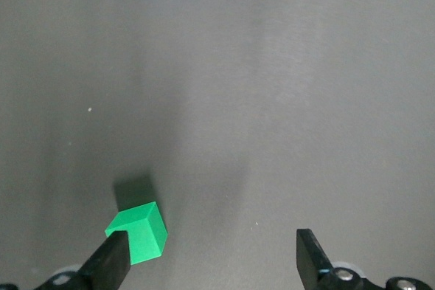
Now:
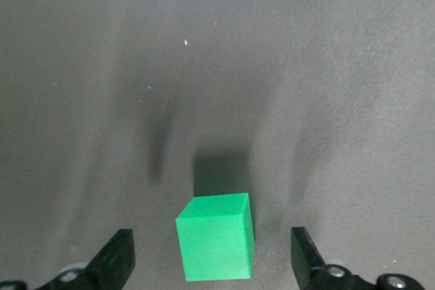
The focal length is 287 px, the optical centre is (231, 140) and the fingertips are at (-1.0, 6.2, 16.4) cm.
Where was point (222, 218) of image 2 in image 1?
[139, 221]
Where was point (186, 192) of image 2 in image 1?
[112, 210]
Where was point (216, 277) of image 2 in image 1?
[139, 261]
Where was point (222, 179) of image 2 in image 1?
[136, 196]
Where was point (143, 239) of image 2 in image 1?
[88, 249]
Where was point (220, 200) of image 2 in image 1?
[137, 210]
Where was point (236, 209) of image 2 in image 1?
[147, 213]
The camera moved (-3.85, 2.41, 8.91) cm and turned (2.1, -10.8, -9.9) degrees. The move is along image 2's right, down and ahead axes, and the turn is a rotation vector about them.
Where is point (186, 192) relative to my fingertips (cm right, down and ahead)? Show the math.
Match in image 1: (112, 210)
Lens distortion: small
Corrected for the turn = (112, 210) rotated by (-2.1, 10.8, 9.9) degrees = (160, 201)
Parallax in x = 160 - 186 = -26 px
Pixels from centre = 160 - 231 = -71 px
Depth = (focal length * move right - pixels from centre * move ahead) / parallax = (287 * (-3.85) - (-71) * 8.91) / (-26) = (-1104.95 - (-632.61)) / (-26) = -472.34 / (-26) = 18.2 cm
Right of the camera = (x - centre x) * depth / focal length = (186 - 231) * 18.2 / 287 = -2.9 cm
Down from the camera = (y - centre y) * depth / focal length = (192 - 140) * 18.2 / 287 = 3.3 cm
From the fingertips = (right, down, depth) - fingertips = (-2.9, 3.3, 18.2) - (-1.0, 6.2, 16.4) = (-1.9, -2.9, 1.8) cm
If I closed now, would that point be between the fingertips? no
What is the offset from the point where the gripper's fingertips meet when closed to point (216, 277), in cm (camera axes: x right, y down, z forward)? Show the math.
Match in image 1: (139, 261)
Lens distortion: small
Corrected for the turn = (139, 261) rotated by (-2.1, 10.8, 9.9) degrees = (175, 255)
Parallax in x = 175 - 216 = -41 px
Pixels from centre = 175 - 231 = -56 px
Depth = (focal length * move right - pixels from centre * move ahead) / parallax = (287 * (-3.85) - (-56) * 8.91) / (-41) = (-1104.95 - (-498.96)) / (-41) = -605.99 / (-41) = 14.8 cm
Right of the camera = (x - centre x) * depth / focal length = (216 - 231) * 14.8 / 287 = -0.8 cm
Down from the camera = (y - centre y) * depth / focal length = (277 - 140) * 14.8 / 287 = 7.1 cm
From the fingertips = (right, down, depth) - fingertips = (-0.8, 7.1, 14.8) - (-1.0, 6.2, 16.4) = (0.2, 0.9, -1.6) cm
If I closed now, would that point be between the fingertips? yes
